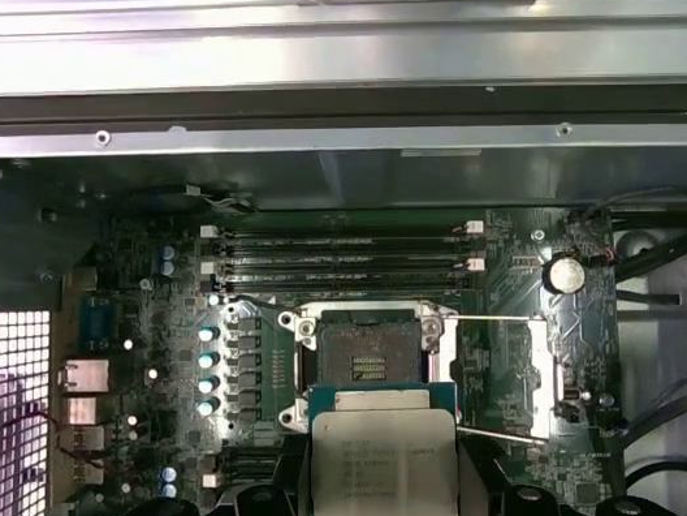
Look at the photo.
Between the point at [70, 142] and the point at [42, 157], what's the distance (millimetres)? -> 10
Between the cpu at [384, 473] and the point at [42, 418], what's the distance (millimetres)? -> 200
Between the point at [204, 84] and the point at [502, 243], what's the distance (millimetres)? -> 212
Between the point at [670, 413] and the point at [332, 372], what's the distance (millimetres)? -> 169
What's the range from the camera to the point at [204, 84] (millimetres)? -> 334
